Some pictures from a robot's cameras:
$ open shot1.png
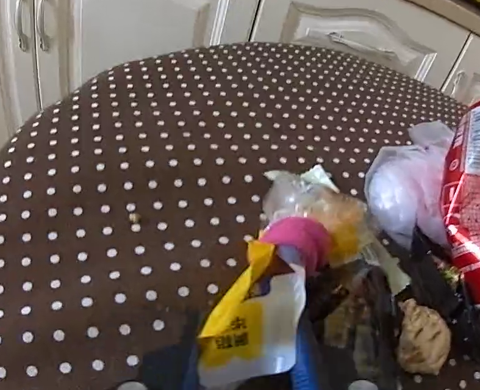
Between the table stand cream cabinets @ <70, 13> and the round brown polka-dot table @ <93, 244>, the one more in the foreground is the round brown polka-dot table.
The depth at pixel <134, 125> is 20.2 centimetres.
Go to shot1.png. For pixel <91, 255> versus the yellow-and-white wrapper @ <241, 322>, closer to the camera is the yellow-and-white wrapper @ <241, 322>.
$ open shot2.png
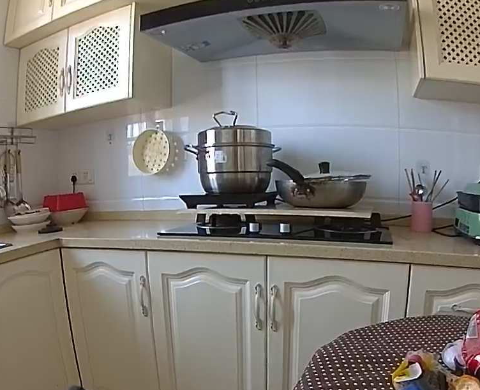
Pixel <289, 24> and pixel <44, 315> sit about 138.7 centimetres from each other.
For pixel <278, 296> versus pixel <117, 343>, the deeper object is pixel <117, 343>.
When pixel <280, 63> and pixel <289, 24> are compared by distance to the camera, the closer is pixel <289, 24>.
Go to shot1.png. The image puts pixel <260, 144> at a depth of 21.2 centimetres.
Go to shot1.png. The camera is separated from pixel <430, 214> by 16.2 centimetres.
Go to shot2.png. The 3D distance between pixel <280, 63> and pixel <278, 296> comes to 104.1 centimetres.
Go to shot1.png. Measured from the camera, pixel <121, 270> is 13.8 centimetres away.
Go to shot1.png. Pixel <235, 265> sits 15.2 centimetres from the camera.
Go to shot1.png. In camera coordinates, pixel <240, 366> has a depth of 10.4 centimetres.
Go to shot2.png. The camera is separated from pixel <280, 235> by 119.6 centimetres.
